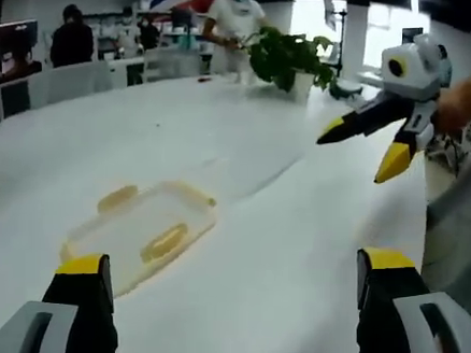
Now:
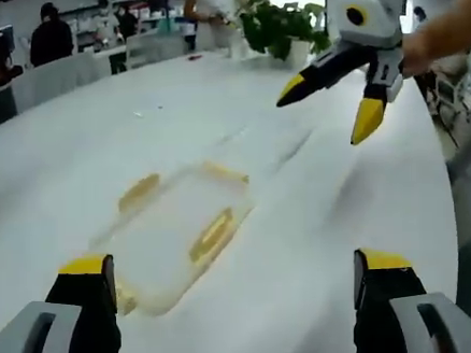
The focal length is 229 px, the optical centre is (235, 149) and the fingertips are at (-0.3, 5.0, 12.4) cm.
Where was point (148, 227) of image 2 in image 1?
[119, 230]
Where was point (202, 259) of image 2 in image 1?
[154, 262]
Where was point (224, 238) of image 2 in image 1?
[178, 248]
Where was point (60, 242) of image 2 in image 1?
[48, 234]
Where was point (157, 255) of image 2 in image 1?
[120, 253]
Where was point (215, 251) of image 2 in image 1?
[168, 258]
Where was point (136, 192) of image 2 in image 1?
[113, 198]
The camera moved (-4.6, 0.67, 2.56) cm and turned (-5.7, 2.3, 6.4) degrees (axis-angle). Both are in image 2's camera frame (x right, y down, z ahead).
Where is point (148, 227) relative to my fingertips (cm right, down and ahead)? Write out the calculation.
Same point in image 1: (119, 230)
Lens distortion: too large to triangulate
Depth ≈ 21.0 cm
Right of the camera ≈ -8.8 cm
Down from the camera ≈ 7.9 cm
Offset = (right, down, depth) − fingertips = (-8.8, 7.9, 21.0) − (-0.3, 5.0, 12.4) = (-8.5, 2.9, 8.6) cm
Would closing now pinch that exact spot? no
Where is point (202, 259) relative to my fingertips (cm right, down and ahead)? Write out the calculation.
Same point in image 1: (154, 262)
Lens distortion: too large to triangulate
Depth ≈ 16.8 cm
Right of the camera ≈ -2.7 cm
Down from the camera ≈ 8.9 cm
Offset = (right, down, depth) − fingertips = (-2.7, 8.9, 16.8) − (-0.3, 5.0, 12.4) = (-2.4, 3.9, 4.4) cm
Would closing now pinch that exact spot? no
